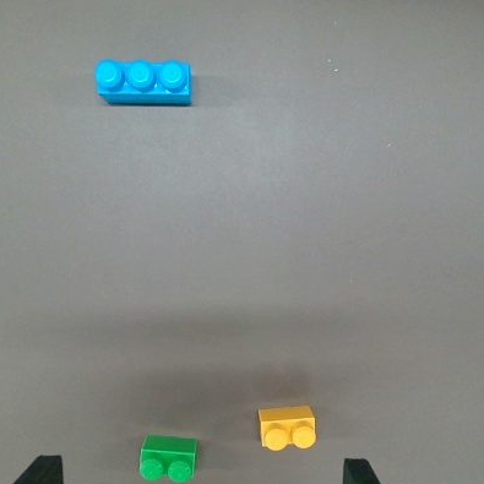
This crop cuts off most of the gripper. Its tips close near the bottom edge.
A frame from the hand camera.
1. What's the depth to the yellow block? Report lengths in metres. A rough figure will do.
0.54 m.
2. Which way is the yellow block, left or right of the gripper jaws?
Right.
